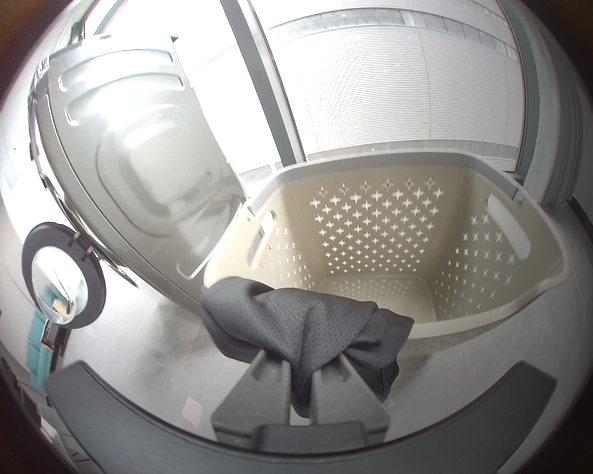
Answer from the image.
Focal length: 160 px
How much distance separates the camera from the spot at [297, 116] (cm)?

62.5

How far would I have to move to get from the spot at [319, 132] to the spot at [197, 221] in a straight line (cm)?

64.7

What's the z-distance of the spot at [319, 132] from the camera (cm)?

66.6

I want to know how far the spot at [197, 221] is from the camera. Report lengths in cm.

33.8

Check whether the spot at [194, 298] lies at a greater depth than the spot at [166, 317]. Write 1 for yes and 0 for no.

0

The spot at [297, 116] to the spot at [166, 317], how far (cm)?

108.9

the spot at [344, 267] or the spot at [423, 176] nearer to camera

spot at [423, 176]

